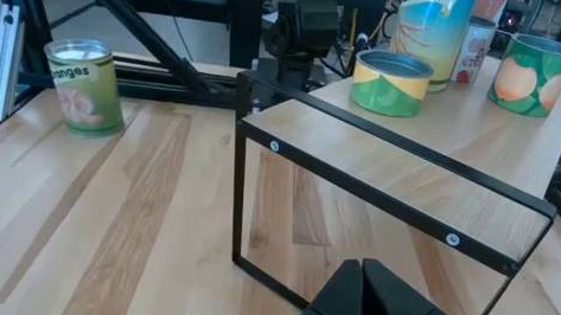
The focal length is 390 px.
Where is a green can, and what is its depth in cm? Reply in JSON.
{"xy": [81, 59], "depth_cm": 42.7}
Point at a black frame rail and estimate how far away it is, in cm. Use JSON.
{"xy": [444, 232], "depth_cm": 21.6}
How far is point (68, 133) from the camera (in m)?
0.484
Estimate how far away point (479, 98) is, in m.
0.386
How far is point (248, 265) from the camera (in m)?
0.356
